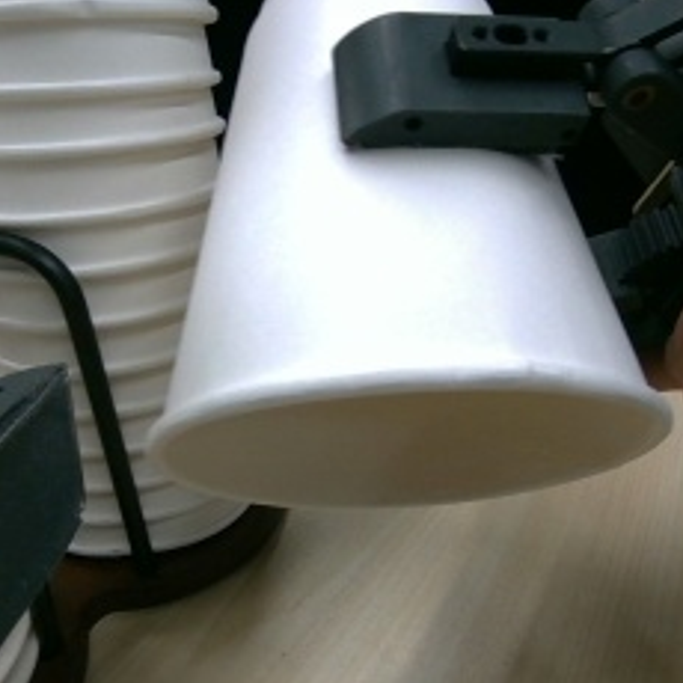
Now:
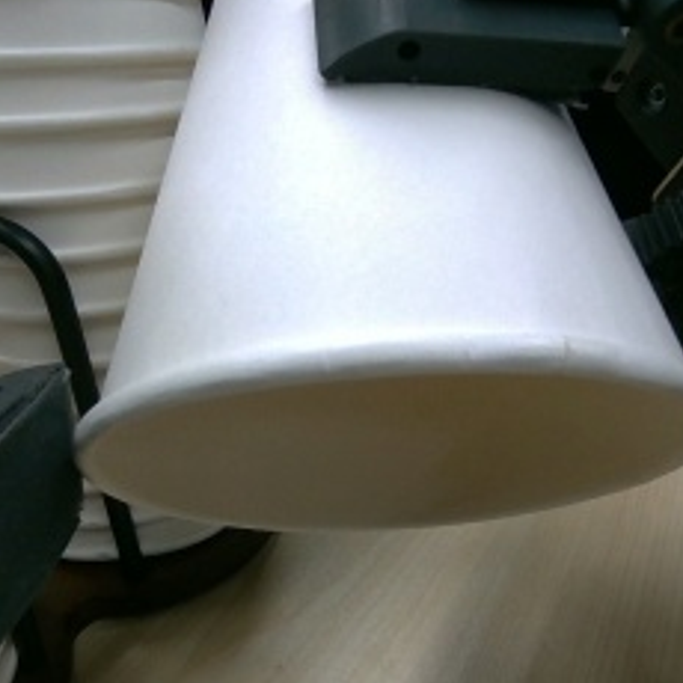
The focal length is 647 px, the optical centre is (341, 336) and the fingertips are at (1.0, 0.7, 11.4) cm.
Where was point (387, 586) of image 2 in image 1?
[385, 577]
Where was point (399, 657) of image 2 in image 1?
[395, 643]
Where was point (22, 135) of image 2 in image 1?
[43, 160]
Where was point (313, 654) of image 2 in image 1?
[315, 642]
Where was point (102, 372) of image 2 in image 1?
[118, 380]
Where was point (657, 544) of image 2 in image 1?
[640, 536]
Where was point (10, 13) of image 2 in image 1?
[32, 50]
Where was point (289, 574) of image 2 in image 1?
[292, 567]
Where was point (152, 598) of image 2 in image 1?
[163, 591]
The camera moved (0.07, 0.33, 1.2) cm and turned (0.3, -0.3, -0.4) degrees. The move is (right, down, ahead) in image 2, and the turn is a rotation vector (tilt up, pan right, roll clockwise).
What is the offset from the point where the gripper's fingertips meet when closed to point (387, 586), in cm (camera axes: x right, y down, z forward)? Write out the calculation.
Same point in image 1: (385, 577)
Lens distortion: small
Corrected for the turn = (385, 577) rotated by (-0.3, 0.3, 0.4) degrees = (387, 581)
Shift in y = 581 − 586 = -5 px, too small to triangulate
Estimated depth ≈ 21.1 cm
Right of the camera = (x − centre x) × depth / focal length = (387 − 341) × 21.1 / 647 = 1.5 cm
Down from the camera = (y − centre y) × depth / focal length = (586 − 336) × 21.1 / 647 = 8.2 cm
From the fingertips = (right, down, depth) − fingertips = (1.5, 8.2, 21.1) − (1.0, 0.7, 11.4) = (0.5, 7.5, 9.7) cm
If I closed now, would that point be between the fingertips? no
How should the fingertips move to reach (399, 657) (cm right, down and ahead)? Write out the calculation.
Same point in image 1: (395, 643)
Lens distortion: small
Corrected for the turn = (395, 643) rotated by (-0.3, 0.3, 0.4) degrees = (396, 648)
Shift in y = 648 − 657 = -9 px, too small to triangulate
Estimated depth ≈ 18.8 cm
Right of the camera = (x − centre x) × depth / focal length = (399 − 341) × 18.8 / 647 = 1.7 cm
Down from the camera = (y − centre y) × depth / focal length = (657 − 336) × 18.8 / 647 = 9.3 cm
From the fingertips = (right, down, depth) − fingertips = (1.7, 9.3, 18.8) − (1.0, 0.7, 11.4) = (0.7, 8.6, 7.4) cm
If I closed now, would that point be between the fingertips? no
